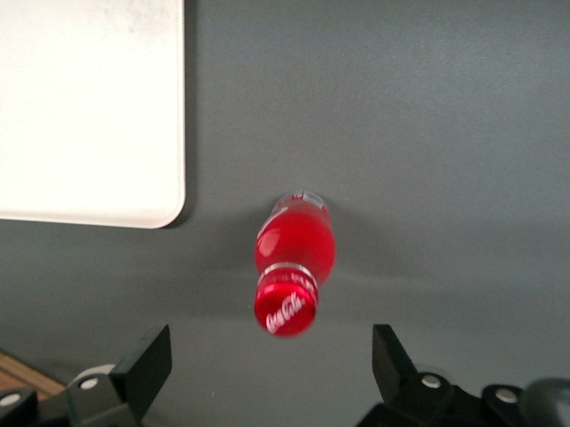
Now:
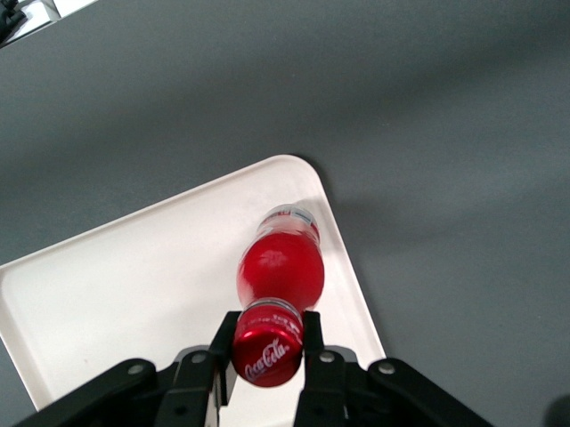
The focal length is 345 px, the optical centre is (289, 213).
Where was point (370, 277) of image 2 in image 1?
[204, 87]
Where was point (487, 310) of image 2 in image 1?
[304, 169]
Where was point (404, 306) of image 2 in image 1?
[227, 133]
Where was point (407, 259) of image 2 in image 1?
[247, 83]
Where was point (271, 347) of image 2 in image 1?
moved
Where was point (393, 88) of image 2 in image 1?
out of view
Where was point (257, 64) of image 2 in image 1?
out of view
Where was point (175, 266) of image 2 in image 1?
out of view
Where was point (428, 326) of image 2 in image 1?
[242, 163]
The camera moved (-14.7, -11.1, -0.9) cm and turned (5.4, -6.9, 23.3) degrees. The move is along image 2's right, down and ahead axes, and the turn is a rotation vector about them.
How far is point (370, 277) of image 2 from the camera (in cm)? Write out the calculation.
In image 1: (204, 87)
Lens distortion: small
With the camera's turn undone = (204, 87) rotated by (-5.4, 6.9, -23.3) degrees = (213, 158)
Parallax in x = 213 - 370 = -157 px
Pixels from centre = 213 - 289 = -76 px
Depth = (focal length * move right - pixels from centre * move ahead) / parallax = (345 * (-14.7) - (-76) * (-0.9)) / (-157) = (-5071.5 - 68.4) / (-157) = -5139.9 / (-157) = 32.7 cm
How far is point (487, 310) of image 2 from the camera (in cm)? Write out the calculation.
In image 1: (304, 169)
Lens distortion: small
With the camera's turn undone = (304, 169) rotated by (-5.4, 6.9, -23.3) degrees = (332, 190)
Parallax in x = 332 - 487 = -155 px
Pixels from centre = 332 - 289 = 43 px
Depth = (focal length * move right - pixels from centre * move ahead) / parallax = (345 * (-14.7) - 43 * (-0.9)) / (-155) = (-5071.5 - (-38.7)) / (-155) = -5032.8 / (-155) = 32.5 cm
